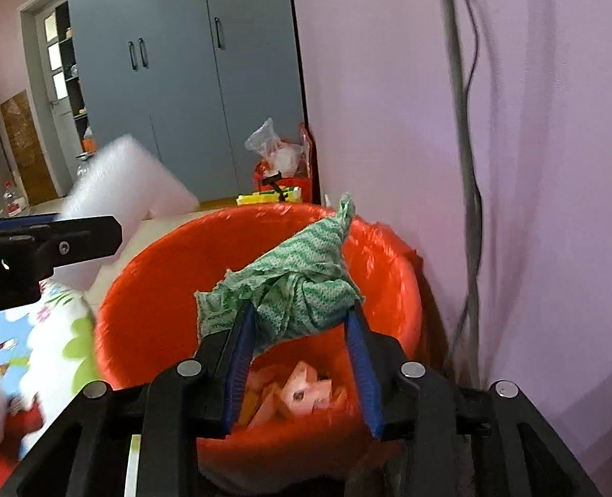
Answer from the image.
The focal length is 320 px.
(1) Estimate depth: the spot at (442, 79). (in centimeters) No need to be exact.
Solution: It's 17 cm away.
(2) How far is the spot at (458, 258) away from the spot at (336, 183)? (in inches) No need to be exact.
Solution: Roughly 25 in in a straight line.
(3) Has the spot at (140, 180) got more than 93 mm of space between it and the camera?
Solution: yes
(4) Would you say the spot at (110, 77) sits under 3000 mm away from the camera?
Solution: yes
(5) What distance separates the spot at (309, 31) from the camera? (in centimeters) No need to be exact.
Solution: It's 83 cm away.
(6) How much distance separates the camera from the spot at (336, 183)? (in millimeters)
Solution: Around 794 mm.
